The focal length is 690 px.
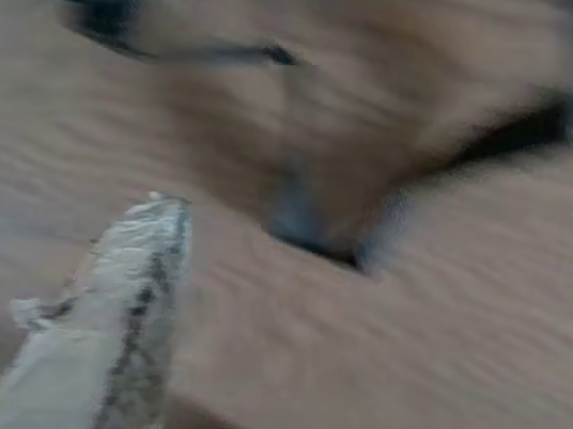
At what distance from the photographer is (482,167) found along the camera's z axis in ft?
1.025

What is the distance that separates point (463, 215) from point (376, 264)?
2.46 inches

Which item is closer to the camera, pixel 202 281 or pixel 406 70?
pixel 406 70

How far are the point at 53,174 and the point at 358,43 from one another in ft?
0.859

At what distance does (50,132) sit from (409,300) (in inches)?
10.42

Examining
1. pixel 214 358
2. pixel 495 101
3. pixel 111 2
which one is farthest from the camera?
pixel 214 358

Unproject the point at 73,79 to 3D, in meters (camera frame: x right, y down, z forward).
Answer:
(-0.129, -0.081, 0.437)

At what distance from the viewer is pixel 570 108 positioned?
26.9 centimetres

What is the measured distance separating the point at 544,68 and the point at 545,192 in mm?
56

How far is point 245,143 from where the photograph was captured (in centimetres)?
38.6

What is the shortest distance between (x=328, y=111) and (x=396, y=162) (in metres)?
0.042

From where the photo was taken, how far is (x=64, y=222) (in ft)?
1.675

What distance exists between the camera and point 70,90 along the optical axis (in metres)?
0.443

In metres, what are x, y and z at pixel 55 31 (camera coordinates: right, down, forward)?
(-0.136, -0.107, 0.427)

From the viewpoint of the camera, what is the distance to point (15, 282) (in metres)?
0.586

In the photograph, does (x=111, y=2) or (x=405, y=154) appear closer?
(x=111, y=2)

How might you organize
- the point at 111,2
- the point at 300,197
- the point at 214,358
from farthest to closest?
1. the point at 214,358
2. the point at 300,197
3. the point at 111,2

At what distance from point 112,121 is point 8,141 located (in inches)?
4.38

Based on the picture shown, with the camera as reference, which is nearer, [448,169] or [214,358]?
[448,169]

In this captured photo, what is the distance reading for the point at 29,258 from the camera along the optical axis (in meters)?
0.559

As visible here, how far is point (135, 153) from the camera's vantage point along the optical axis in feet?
1.436

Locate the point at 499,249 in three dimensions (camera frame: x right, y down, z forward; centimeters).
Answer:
(10.4, 1.7, 32.8)

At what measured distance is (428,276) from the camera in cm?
35.8
